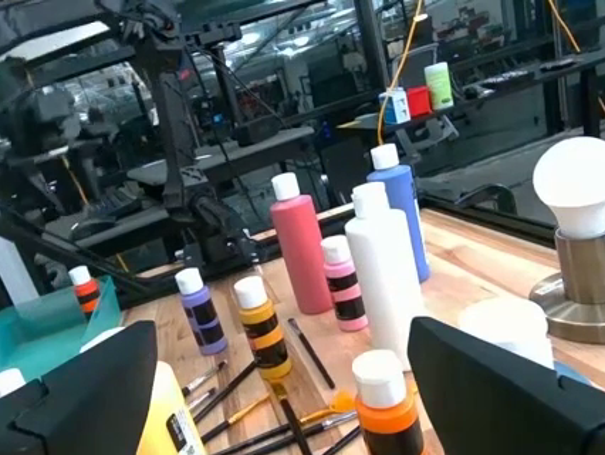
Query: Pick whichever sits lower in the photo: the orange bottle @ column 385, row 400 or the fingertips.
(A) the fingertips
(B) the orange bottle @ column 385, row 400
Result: B
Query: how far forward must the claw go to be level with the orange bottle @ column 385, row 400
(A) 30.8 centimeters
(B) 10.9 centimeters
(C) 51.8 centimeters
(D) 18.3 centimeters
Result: B
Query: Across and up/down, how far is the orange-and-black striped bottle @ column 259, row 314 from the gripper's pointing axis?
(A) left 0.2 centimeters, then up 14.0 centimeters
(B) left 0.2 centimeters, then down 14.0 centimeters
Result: B
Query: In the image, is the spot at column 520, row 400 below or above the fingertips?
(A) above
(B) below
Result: B
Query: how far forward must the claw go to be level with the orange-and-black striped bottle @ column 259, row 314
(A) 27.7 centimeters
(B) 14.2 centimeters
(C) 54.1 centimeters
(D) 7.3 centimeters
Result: A
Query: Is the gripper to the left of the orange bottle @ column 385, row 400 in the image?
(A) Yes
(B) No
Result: A
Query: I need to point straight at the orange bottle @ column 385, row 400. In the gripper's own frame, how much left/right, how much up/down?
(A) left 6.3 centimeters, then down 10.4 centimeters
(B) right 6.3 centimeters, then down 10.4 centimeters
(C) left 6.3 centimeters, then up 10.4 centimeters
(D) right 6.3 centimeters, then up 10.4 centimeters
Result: B
